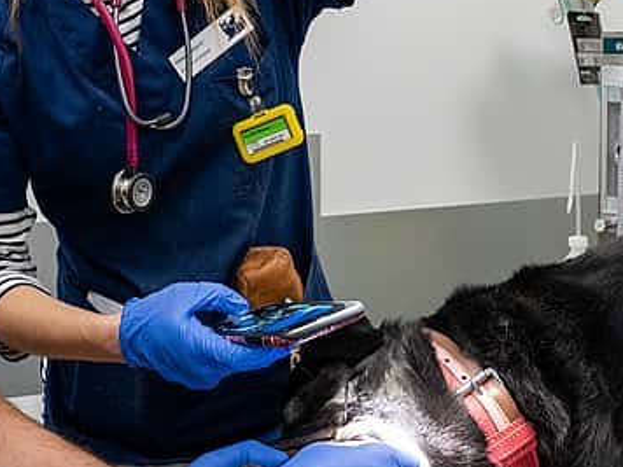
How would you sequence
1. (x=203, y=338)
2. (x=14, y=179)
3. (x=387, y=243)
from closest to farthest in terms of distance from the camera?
(x=203, y=338) → (x=14, y=179) → (x=387, y=243)

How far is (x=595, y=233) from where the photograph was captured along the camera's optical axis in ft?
9.08

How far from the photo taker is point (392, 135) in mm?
2674

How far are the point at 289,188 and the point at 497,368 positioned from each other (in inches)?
14.5

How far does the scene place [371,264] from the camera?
2.68 meters

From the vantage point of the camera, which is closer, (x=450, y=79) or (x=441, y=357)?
(x=441, y=357)

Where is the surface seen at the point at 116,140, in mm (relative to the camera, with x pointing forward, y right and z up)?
(1370, -246, 117)

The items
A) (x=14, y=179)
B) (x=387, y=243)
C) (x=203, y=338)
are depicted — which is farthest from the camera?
(x=387, y=243)

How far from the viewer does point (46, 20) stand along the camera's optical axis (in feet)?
4.49

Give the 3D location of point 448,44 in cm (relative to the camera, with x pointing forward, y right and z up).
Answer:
(271, 35, 47)

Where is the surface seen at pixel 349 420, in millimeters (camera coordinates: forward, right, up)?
(1297, 44, -215)

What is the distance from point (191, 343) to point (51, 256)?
1.22m

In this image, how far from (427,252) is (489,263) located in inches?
8.4

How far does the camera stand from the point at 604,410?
132 centimetres

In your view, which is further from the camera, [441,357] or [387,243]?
[387,243]

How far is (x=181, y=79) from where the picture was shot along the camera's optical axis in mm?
1388

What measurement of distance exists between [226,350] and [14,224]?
1.37 feet

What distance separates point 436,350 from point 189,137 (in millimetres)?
408

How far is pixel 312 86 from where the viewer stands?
2.57 m

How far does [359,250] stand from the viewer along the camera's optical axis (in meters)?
2.66

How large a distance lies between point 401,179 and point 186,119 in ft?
4.51

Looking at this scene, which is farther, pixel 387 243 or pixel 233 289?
pixel 387 243

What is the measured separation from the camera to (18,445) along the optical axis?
1.27 metres
